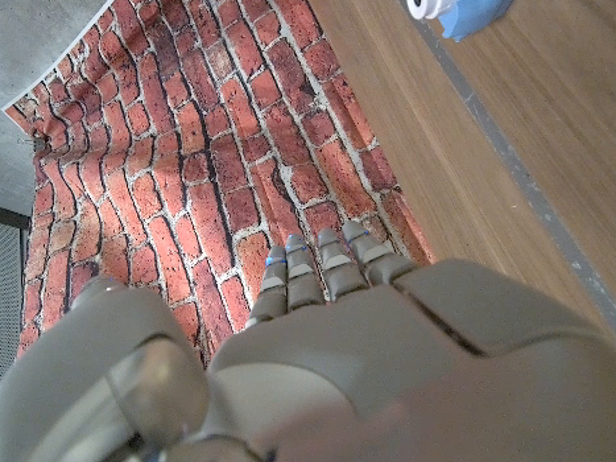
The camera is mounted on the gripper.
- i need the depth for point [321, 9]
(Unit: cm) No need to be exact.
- 63cm, roughly.
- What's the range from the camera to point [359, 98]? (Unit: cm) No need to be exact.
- Somewhere near 60cm.
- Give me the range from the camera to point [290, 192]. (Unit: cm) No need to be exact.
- Around 57cm.
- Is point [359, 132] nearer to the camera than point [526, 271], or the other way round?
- It looks like point [526, 271] is nearer.
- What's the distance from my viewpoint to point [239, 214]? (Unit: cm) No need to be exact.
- 55cm.
